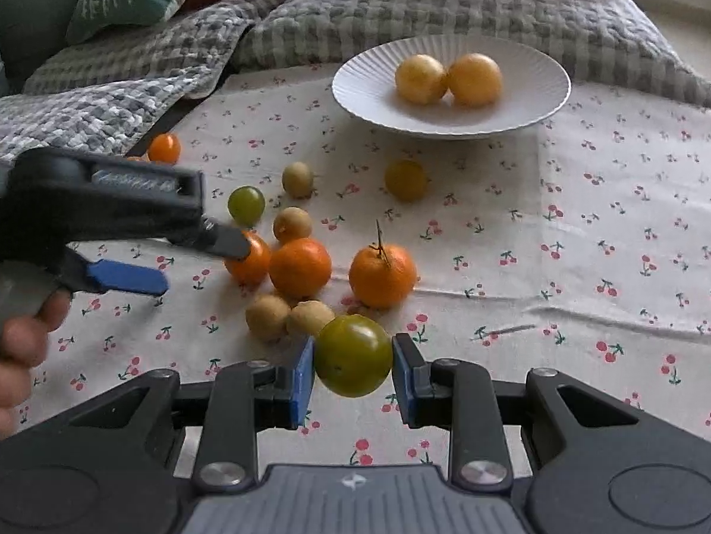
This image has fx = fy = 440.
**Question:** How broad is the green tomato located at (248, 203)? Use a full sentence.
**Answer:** Measured across, the green tomato located at (248, 203) comes to 2.8 centimeters.

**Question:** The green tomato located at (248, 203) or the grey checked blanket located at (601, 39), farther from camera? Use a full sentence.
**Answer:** Out of the green tomato located at (248, 203) and the grey checked blanket located at (601, 39), the one further from the camera is the grey checked blanket.

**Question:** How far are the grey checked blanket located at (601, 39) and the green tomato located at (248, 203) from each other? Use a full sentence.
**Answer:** Between the grey checked blanket located at (601, 39) and the green tomato located at (248, 203), the distance is 40.6 centimeters.

